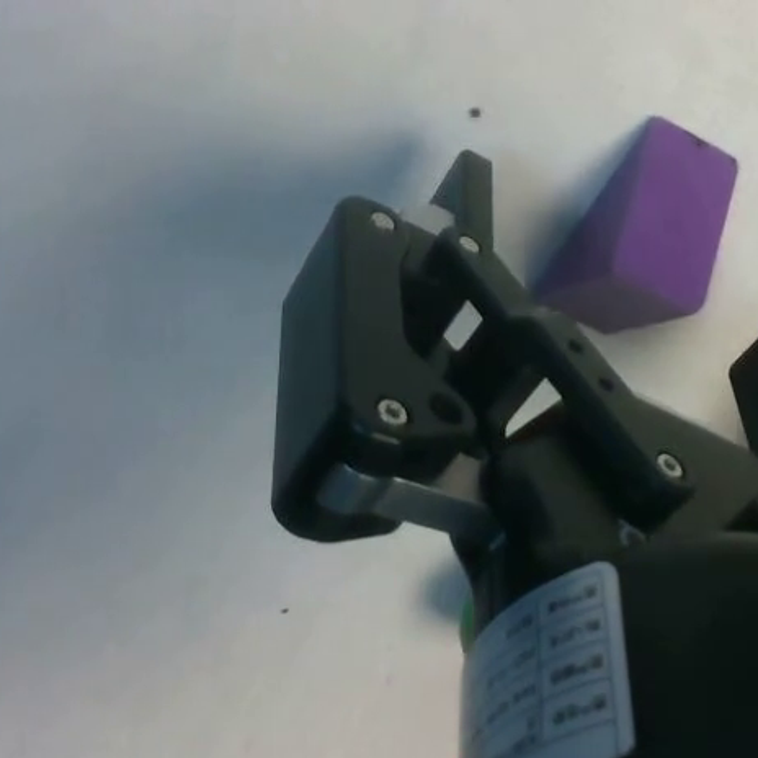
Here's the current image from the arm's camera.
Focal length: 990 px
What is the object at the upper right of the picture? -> It is a purple block.
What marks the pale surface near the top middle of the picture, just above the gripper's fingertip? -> There is a small dark spot on the surface there.
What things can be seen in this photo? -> The photo shows a black robot gripper with a white printed label, a purple block, a bit of something green, part of a black object at the right edge, and a pale surface.
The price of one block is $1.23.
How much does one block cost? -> One block costs $1.23.
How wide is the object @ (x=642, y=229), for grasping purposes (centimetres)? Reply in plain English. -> A grasp on the object @ (x=642, y=229) requires a jaw opening of about 3.4 cm.
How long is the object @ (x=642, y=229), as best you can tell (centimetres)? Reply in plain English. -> Based on the photo, the length of the object @ (x=642, y=229) is estimated at 5.5 cm.
